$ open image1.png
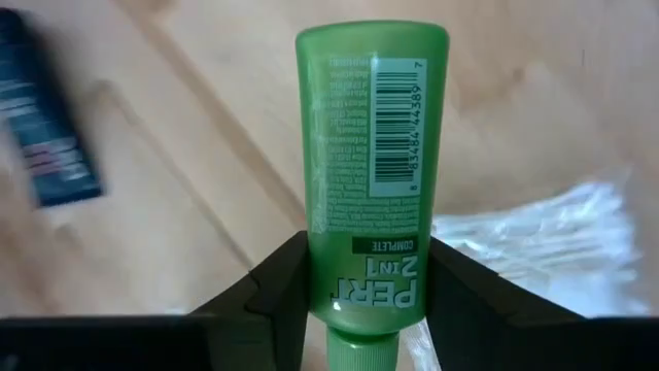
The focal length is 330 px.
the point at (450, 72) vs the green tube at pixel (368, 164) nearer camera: the green tube at pixel (368, 164)
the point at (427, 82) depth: 0.072 metres
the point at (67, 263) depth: 0.199 metres
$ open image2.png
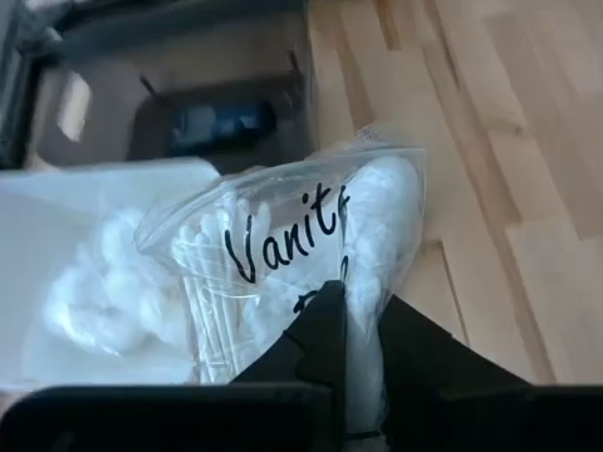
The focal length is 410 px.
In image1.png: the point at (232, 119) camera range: 0.173 metres
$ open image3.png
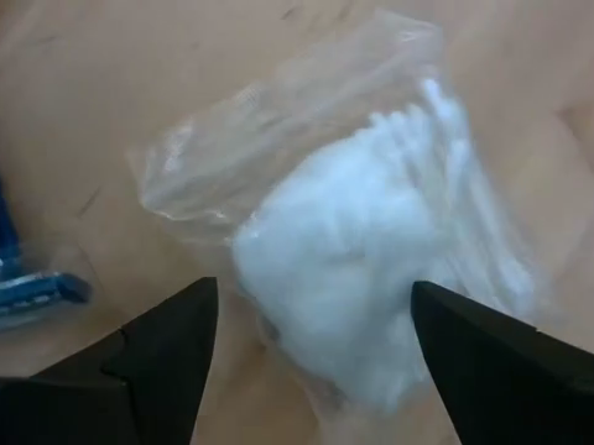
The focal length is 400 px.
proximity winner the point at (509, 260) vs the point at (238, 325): the point at (238, 325)
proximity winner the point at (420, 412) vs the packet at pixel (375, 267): the packet at pixel (375, 267)
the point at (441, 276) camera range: 0.125 metres
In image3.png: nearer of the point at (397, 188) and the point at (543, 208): the point at (397, 188)
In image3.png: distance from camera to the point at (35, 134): 0.093 metres
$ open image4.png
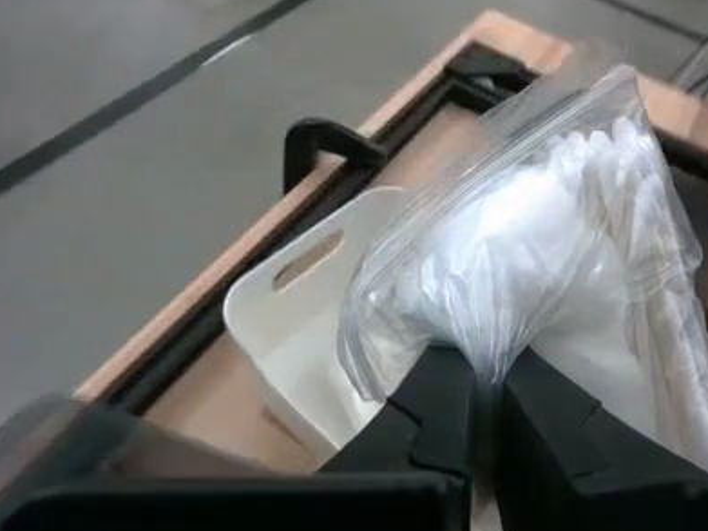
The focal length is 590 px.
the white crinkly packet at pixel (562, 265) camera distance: 0.107 metres
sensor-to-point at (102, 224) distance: 1.471 metres
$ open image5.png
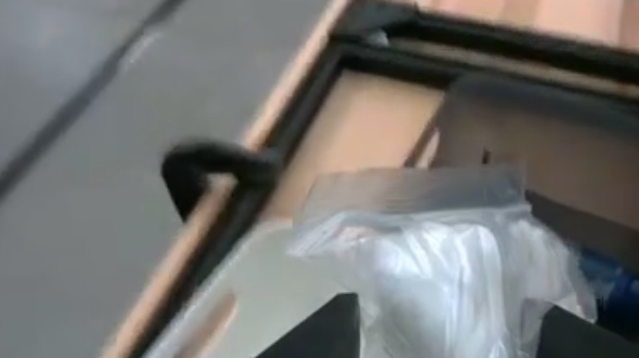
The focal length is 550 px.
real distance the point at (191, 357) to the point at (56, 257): 1.260 metres
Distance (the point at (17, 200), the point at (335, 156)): 1.364 metres
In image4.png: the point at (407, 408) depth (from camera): 0.074 metres
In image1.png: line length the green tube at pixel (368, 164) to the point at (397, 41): 0.026 metres
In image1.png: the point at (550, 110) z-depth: 0.148 metres
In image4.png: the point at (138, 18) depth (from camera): 1.984 metres
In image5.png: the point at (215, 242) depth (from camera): 0.348 metres
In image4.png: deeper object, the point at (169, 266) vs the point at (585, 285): the point at (169, 266)
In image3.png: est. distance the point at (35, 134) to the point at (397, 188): 0.096 metres
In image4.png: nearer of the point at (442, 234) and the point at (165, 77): the point at (442, 234)
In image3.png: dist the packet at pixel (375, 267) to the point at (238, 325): 0.043 metres
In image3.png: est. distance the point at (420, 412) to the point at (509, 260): 0.063 metres
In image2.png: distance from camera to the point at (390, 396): 0.079 metres
